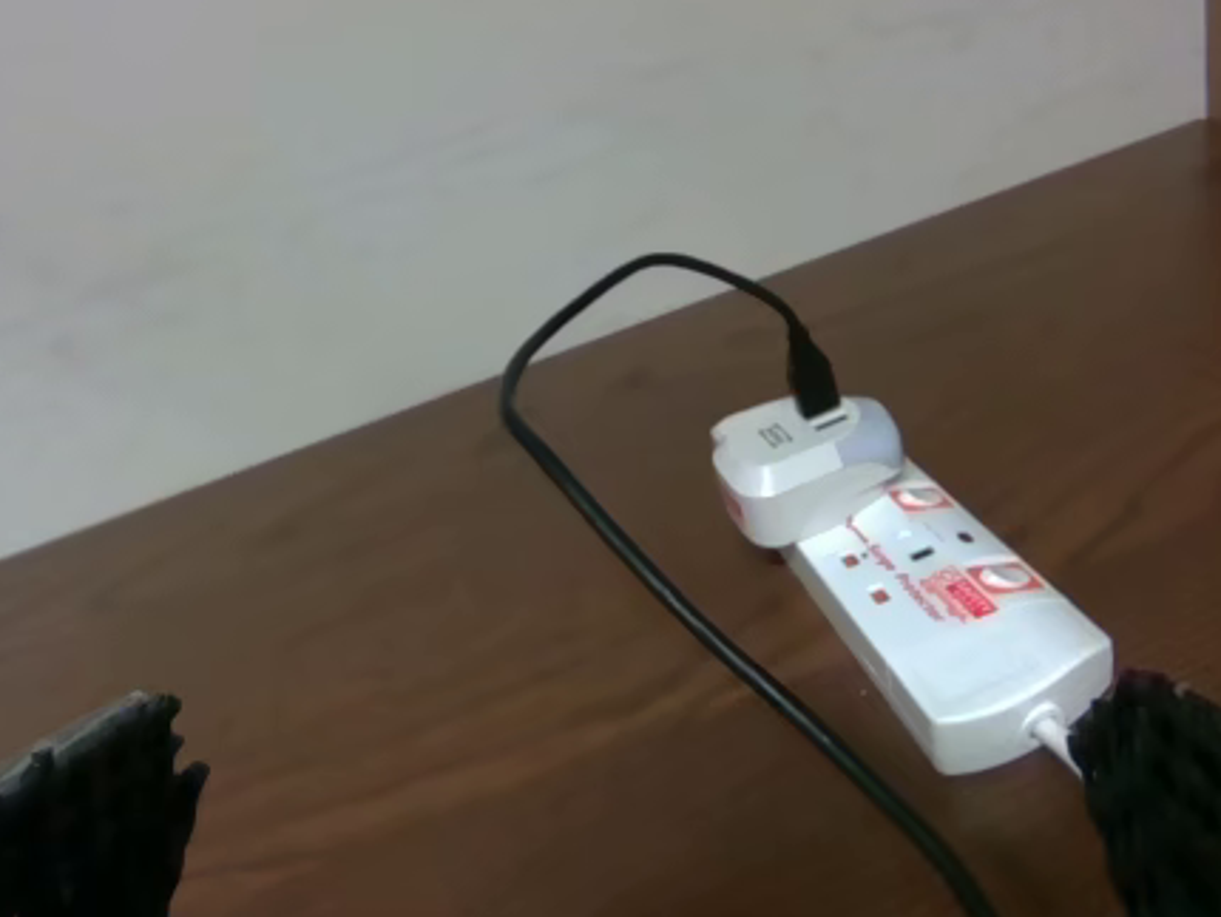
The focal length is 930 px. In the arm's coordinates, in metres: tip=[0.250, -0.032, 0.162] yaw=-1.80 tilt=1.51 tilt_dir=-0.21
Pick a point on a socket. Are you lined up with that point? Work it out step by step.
Socket: pixel (932, 603)
Where the gripper would land, going straight down: below the picture
Error right in the picture: about 0.066 m
Error up in the picture: about 0.175 m
Picture right, in the arm's axes = (cos(yaw), sin(yaw)) = (cos(-1.80), sin(-1.80)) = (-0.227, -0.974)
Picture up, in the arm's axes = (-sin(yaw), cos(yaw)) = (0.974, -0.227)
Move = error right * picture right + error up * picture up = 0.066 * (-0.227, -0.974) + 0.175 * (0.974, -0.227) = (0.155, -0.104) m
New position = tip + move = (0.250, -0.032) + (0.155, -0.104) = (0.405, -0.136) m
Distance to move = sqrt(0.155^2 + (-0.104)^2) = 0.187 m
Lined up (within 0.02 m)? 0.187 >= 0.02, so no
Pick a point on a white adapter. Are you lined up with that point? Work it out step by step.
White adapter: pixel (790, 461)
Where the gripper would land, going straight down: below the picture
Error right in the picture: about 0.035 m
Error up in the picture: about 0.233 m
Picture right, in the arm's axes = (cos(yaw), sin(yaw)) = (cos(-1.80), sin(-1.80)) = (-0.227, -0.974)
Picture up, in the arm's axes = (-sin(yaw), cos(yaw)) = (0.974, -0.227)
Move = error right * picture right + error up * picture up = 0.035 * (-0.227, -0.974) + 0.233 * (0.974, -0.227) = (0.219, -0.087) m
New position = tip + move = (0.250, -0.032) + (0.219, -0.087) = (0.469, -0.119) m
Distance to move = sqrt(0.219^2 + (-0.087)^2) = 0.236 m
Lined up (within 0.02 m)? 0.236 >= 0.02, so no
